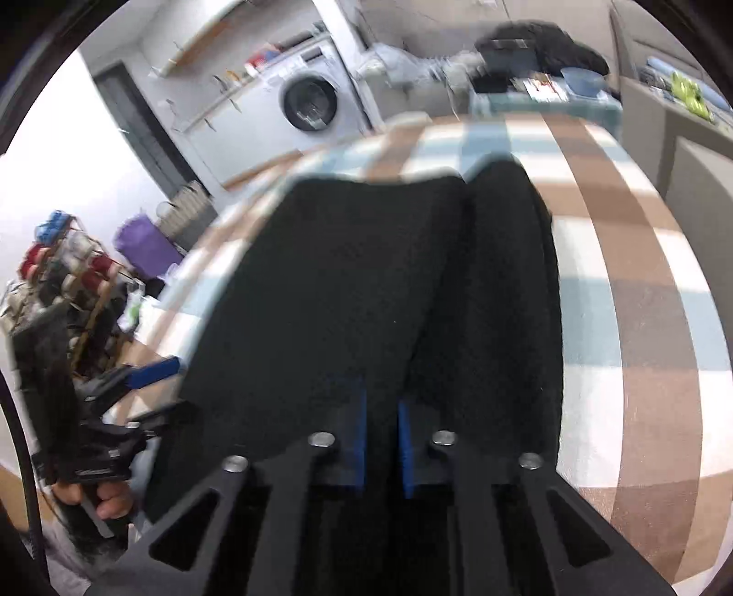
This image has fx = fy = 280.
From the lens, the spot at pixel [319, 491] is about 0.065 m away.
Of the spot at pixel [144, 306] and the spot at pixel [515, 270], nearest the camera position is the spot at pixel [515, 270].
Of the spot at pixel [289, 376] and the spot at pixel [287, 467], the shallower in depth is the spot at pixel [287, 467].
